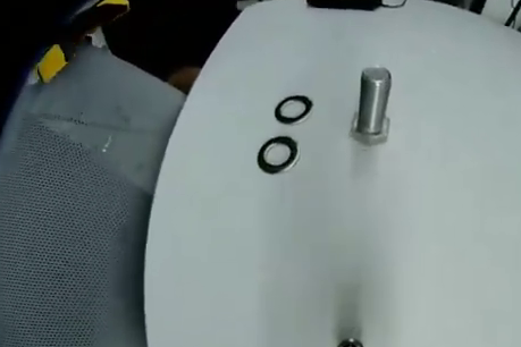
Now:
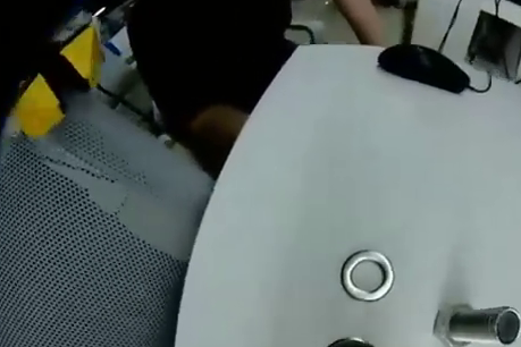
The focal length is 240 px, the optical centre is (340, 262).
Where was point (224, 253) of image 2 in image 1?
[192, 130]
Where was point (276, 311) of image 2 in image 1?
[228, 149]
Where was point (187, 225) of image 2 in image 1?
[166, 126]
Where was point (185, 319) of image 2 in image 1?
[160, 186]
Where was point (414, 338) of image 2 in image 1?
[337, 143]
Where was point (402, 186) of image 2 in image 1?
[321, 63]
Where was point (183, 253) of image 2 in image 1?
[162, 147]
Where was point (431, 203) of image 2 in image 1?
[344, 67]
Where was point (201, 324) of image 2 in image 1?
[172, 183]
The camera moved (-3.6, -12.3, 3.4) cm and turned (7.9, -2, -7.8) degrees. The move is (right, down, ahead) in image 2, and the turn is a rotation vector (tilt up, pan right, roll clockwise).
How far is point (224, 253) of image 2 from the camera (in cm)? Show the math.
In image 1: (192, 130)
Lens distortion: too large to triangulate
Depth ≈ 17.7 cm
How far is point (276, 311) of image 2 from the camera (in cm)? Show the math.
In image 1: (228, 149)
Lens distortion: too large to triangulate
Depth ≈ 16.5 cm
